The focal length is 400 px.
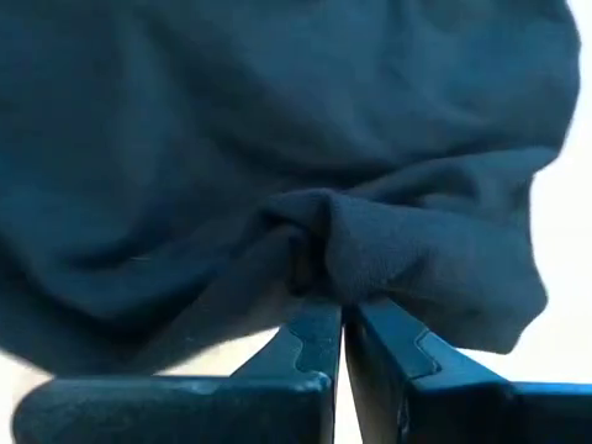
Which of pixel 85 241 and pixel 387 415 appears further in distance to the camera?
pixel 85 241

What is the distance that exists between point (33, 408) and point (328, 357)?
0.040 meters

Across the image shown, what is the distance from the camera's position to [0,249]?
12.0 cm

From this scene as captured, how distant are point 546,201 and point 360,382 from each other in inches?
9.25

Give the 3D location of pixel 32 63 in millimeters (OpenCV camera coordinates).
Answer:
(-90, -54, 135)

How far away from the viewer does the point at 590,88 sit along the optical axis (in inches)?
12.17

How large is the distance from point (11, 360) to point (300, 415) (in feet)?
0.402

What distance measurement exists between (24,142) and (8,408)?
8.3cm

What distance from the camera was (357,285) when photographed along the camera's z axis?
96 millimetres

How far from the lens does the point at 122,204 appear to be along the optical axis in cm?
13.6

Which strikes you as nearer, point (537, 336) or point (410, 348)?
point (410, 348)

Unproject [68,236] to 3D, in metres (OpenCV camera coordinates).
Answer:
(-0.073, 0.005, 0.126)

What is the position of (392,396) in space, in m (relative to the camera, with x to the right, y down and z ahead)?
(0.015, 0.027, 0.062)

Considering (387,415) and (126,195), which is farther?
(126,195)

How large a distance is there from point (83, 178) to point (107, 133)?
0.018 meters

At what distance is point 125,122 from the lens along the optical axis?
0.140 meters

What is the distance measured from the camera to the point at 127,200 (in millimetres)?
137

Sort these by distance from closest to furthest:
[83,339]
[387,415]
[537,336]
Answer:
[387,415], [83,339], [537,336]

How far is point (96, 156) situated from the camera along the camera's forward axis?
0.136m

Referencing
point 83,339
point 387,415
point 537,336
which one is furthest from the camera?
point 537,336

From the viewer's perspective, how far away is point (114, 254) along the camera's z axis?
13.3 cm

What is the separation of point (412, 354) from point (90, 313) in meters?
0.101

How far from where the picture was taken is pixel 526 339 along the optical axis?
0.226 meters
